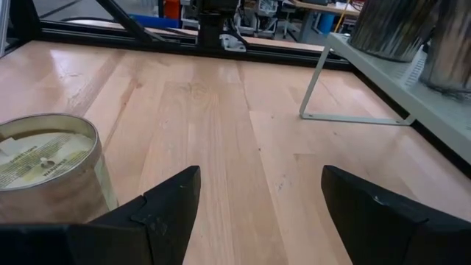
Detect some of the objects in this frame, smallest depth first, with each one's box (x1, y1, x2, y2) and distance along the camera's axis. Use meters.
1. metal tin can: [0, 114, 118, 223]; 0.165 m
2. white metal shelf rack: [300, 33, 471, 163]; 0.168 m
3. metal tin can: [419, 0, 471, 93]; 0.187 m
4. metal tin can: [349, 0, 438, 62]; 0.244 m
5. blue bin: [130, 14, 180, 29]; 2.028 m
6. blue bin: [318, 14, 335, 35]; 3.431 m

